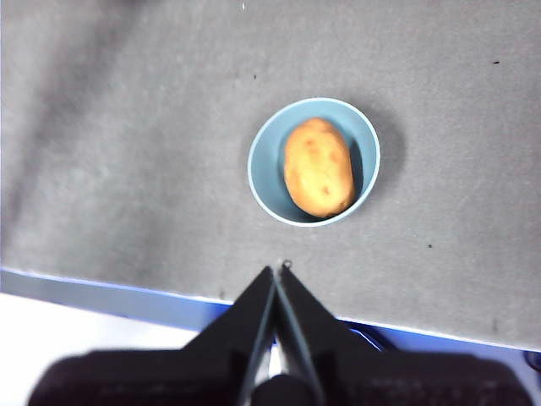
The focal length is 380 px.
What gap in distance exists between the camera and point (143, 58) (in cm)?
51.3

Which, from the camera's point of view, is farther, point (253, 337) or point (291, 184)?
point (291, 184)

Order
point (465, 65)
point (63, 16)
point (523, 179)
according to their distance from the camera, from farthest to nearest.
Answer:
point (63, 16)
point (465, 65)
point (523, 179)

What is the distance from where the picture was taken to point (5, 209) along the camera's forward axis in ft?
1.75

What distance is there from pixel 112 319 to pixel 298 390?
0.43 m

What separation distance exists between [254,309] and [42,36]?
67.7 centimetres

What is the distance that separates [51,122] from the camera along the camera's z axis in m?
0.54

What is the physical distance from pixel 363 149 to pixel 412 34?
0.14 m

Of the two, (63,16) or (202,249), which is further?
(63,16)

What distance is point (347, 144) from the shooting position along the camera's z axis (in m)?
0.38

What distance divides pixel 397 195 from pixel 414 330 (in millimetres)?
121

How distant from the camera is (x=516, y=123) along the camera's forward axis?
343 mm

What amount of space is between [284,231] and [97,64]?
0.37m

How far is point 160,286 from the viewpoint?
16.75 inches

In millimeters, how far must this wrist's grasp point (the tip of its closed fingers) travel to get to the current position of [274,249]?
259

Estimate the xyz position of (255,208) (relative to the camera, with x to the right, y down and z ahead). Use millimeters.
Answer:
(-23, 7, 409)

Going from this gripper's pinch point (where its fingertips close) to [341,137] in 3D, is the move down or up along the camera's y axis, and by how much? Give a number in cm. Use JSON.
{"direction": "up", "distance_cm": 8.6}

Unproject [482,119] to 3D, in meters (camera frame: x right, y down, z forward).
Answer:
(0.189, -0.076, 0.354)

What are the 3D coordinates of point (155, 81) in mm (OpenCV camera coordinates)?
(-157, -156, 496)

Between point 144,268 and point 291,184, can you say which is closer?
point 291,184

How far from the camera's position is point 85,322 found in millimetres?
454

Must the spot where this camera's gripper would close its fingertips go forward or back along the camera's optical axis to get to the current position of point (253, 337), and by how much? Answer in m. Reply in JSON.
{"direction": "back", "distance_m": 0.049}

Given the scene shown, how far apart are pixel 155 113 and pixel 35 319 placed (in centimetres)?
30.0

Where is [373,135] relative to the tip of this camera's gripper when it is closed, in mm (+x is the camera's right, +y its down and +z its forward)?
(82, -83, 193)

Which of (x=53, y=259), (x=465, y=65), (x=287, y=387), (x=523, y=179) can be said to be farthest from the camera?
(x=53, y=259)

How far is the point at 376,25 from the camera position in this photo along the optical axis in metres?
0.41

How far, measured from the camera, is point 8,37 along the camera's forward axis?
0.62 metres
